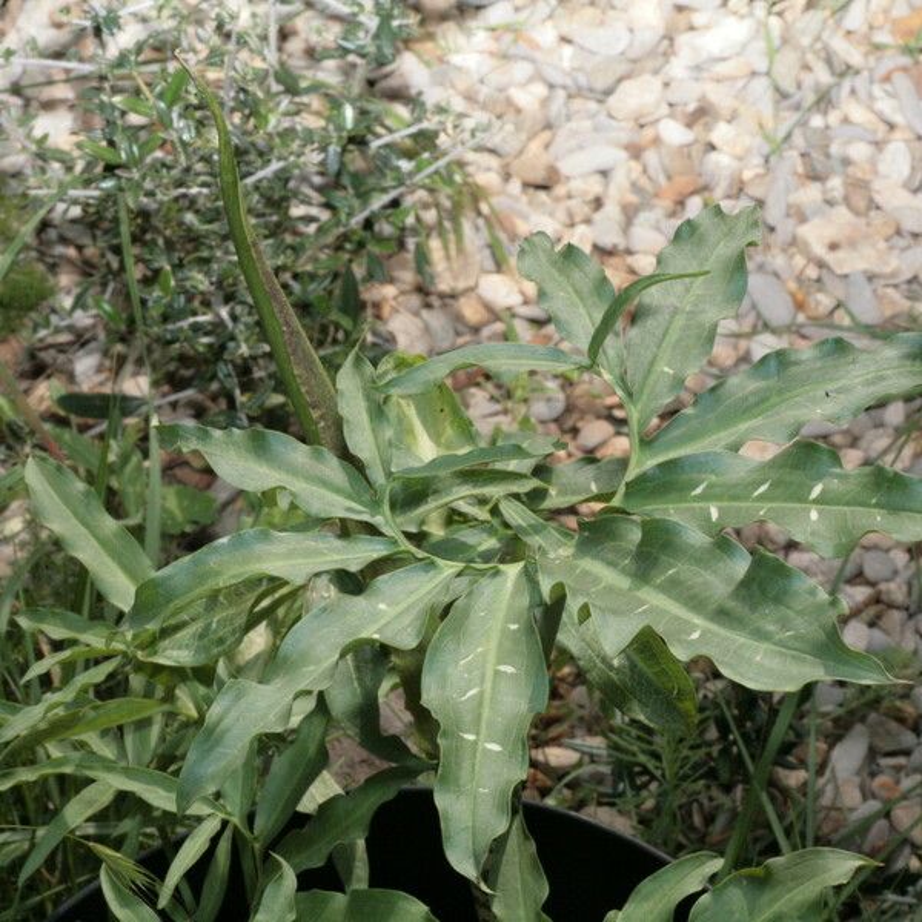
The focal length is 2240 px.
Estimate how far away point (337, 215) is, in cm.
138.3
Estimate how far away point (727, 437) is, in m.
0.85
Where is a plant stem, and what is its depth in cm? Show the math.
Pixel: (759, 782)
Endpoints: (721, 879), (798, 692)
Span in pixels = √((798 − 721)² + (879 − 692)²) = 202 px
Physical span ≈ 9.4 cm
Depth = focal length × physical span / span in pixels = 2240 × 9.4 / 202 = 104.2 cm
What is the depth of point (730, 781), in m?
1.19
